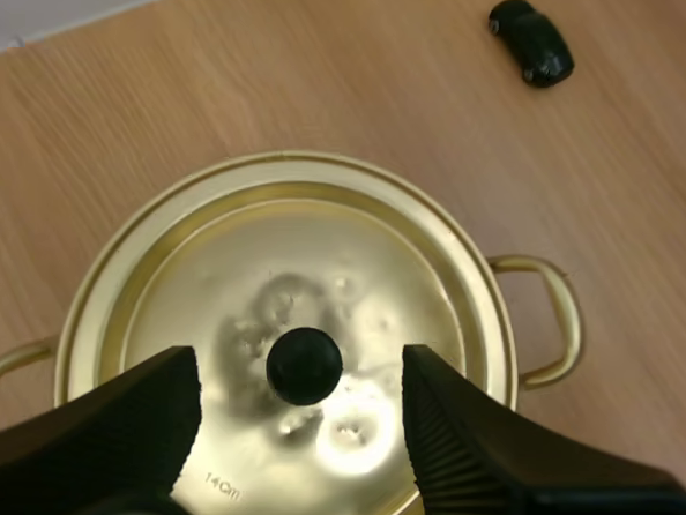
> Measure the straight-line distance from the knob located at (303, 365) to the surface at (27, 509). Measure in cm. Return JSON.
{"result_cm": 10}
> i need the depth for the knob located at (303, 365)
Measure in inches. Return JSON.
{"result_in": 6}
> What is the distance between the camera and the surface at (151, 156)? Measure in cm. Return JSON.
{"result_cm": 25}
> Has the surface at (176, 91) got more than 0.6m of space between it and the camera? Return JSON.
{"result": false}
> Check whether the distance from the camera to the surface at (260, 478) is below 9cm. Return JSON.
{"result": false}
